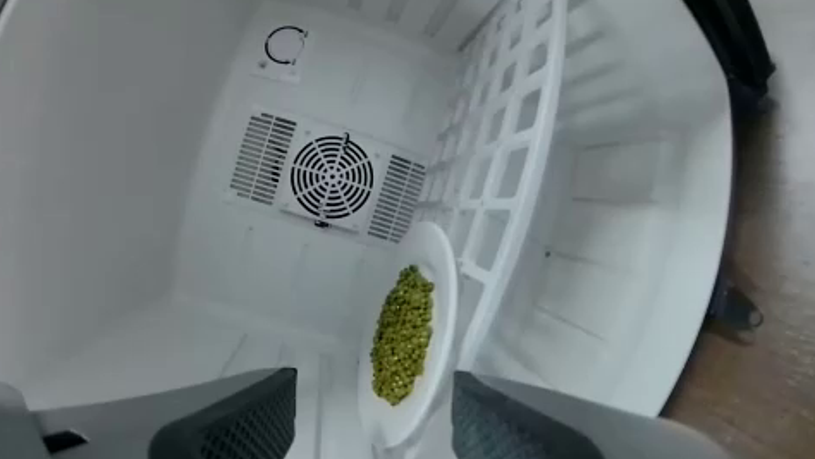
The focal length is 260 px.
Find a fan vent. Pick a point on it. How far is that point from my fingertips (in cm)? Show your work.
Where the fingertips would meet: pixel (356, 370), depth ≈ 10.7 cm
Fan vent: pixel (332, 169), depth ≈ 25.0 cm
Forward = object depth - fingertip depth = 25.0 - 10.7 = 14.3 cm
Right of the fingertips ≈ -3.2 cm
Down from the fingertips ≈ -13.2 cm
Straight-line distance = √(forward² + right² + down²) = √(14.3² + (-3.2)² + (-13.2)²) = 19.7 cm
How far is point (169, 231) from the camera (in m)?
0.220
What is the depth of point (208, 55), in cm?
18.0
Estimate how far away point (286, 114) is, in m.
0.236
